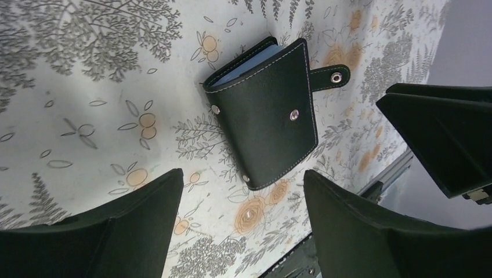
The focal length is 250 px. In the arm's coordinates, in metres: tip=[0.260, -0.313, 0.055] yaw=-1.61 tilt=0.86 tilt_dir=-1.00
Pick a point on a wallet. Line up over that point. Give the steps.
Wallet: pixel (260, 88)
Where the gripper would land: (200, 148)
Gap right in the picture ≈ 0.032 m
Gap up in the picture ≈ 0.042 m
Picture right, in the arm's axes = (cos(yaw), sin(yaw)) = (cos(-1.61), sin(-1.61)) = (-0.039, -0.999)
Picture up, in the arm's axes = (-sin(yaw), cos(yaw)) = (0.999, -0.039)
Move = gap right * picture right + gap up * picture up = 0.032 * (-0.039, -0.999) + 0.042 * (0.999, -0.039) = (0.041, -0.034) m
Goal = tip + move = (0.260, -0.313) + (0.041, -0.034) = (0.301, -0.347) m
Length of the move = sqrt(0.041^2 + (-0.034)^2) = 0.053 m
Lined up to begin with (within 0.02 m)? 0.053 >= 0.02, so no
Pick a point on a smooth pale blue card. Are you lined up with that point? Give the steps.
Smooth pale blue card: pixel (272, 49)
Where the gripper would land: (200, 148)
Gap right in the picture ≈ 0.052 m
Gap up in the picture ≈ 0.066 m
Picture right, in the arm's axes = (cos(yaw), sin(yaw)) = (cos(-1.61), sin(-1.61)) = (-0.039, -0.999)
Picture up, in the arm's axes = (-sin(yaw), cos(yaw)) = (0.999, -0.039)
Move = gap right * picture right + gap up * picture up = 0.052 * (-0.039, -0.999) + 0.066 * (0.999, -0.039) = (0.064, -0.055) m
Goal = tip + move = (0.260, -0.313) + (0.064, -0.055) = (0.324, -0.368) m
Length of the move = sqrt(0.064^2 + (-0.055)^2) = 0.084 m
Lined up (within 0.02 m)? 0.084 >= 0.02, so no
